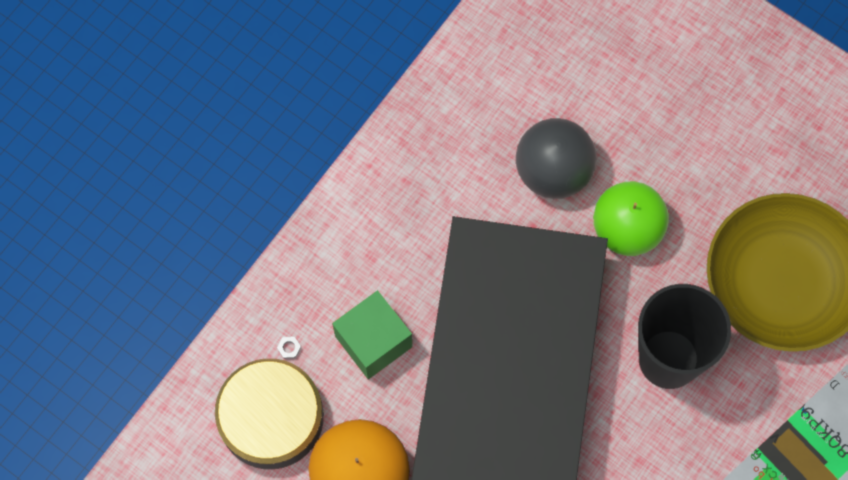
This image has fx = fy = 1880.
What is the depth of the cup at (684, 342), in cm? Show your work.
True size ≈ 8.2 cm
Edges: (684, 284), (684, 385)
Size in pixels = 385 - 284 = 101 px
Depth = focal length * true size / size in pixels = 1880 * 8.2 / 101 = 152.6 cm
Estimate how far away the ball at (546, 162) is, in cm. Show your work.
True size ≈ 6.4 cm
Edges: (520, 176), (591, 140)
Size in pixels = sqrt((591 - 520)^2 + (176 - 140)^2) = 80 px
Depth = focal length * true size / size in pixels = 1880 * 6.4 / 80 = 150.4 cm
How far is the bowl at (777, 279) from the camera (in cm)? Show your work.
True size ≈ 13.0 cm
Edges: (777, 193), (777, 349)
Size in pixels = 349 - 193 = 156 px
Depth = focal length * true size / size in pixels = 1880 * 13.0 / 156 = 156.7 cm
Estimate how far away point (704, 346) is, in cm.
149.6
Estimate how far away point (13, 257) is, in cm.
233.6
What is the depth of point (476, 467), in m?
1.445
